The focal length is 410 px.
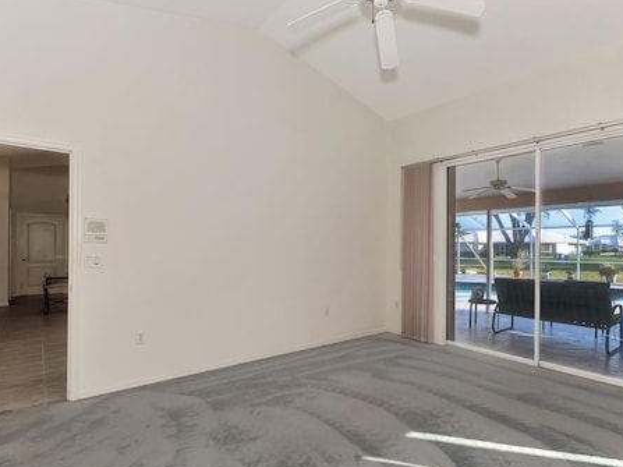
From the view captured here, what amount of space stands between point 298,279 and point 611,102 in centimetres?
357

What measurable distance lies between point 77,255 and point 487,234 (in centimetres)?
475

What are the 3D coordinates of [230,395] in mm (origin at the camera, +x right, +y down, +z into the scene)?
(-660, 1356, 3455)

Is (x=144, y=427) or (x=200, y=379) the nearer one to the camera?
(x=144, y=427)

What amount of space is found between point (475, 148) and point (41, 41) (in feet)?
13.6

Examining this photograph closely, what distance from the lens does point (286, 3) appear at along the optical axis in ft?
13.2

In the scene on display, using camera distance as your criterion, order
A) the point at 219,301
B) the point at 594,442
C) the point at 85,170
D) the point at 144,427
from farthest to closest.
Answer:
the point at 219,301 > the point at 85,170 > the point at 144,427 > the point at 594,442

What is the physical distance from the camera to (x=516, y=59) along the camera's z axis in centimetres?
388

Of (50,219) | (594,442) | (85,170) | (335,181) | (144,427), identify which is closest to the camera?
(594,442)

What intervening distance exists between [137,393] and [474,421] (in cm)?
274

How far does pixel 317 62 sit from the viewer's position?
487cm

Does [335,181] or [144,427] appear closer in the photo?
[144,427]

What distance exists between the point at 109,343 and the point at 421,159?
399 centimetres

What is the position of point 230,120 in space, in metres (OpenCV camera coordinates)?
(-0.81, -1.16, 4.35)

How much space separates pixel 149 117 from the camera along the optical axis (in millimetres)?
3875

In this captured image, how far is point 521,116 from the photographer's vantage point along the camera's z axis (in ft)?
13.4

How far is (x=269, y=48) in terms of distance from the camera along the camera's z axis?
4630mm

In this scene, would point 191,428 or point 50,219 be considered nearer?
point 191,428

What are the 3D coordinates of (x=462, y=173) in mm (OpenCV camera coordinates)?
(1986, -784, 5188)

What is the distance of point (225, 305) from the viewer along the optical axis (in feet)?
14.0

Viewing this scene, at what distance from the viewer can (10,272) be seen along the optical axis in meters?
9.64

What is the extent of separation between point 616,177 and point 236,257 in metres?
4.76

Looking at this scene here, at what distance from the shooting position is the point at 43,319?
7.17 metres
